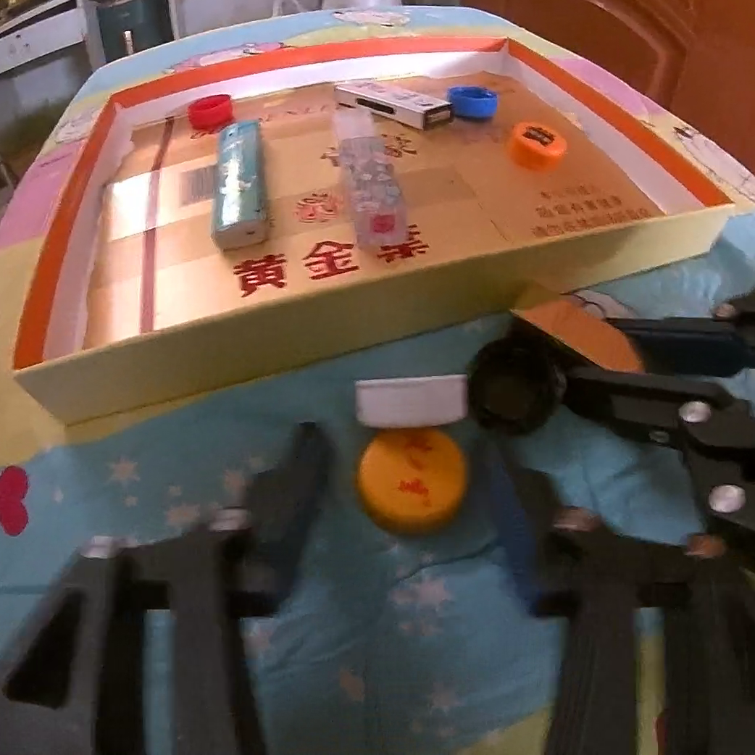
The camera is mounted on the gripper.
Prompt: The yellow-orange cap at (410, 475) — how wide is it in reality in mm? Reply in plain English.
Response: The yellow-orange cap at (410, 475) has a width of 29 millimetres.

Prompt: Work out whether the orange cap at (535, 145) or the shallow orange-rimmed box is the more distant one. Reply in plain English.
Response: Between the orange cap at (535, 145) and the shallow orange-rimmed box, the object deeper in the scene is the orange cap.

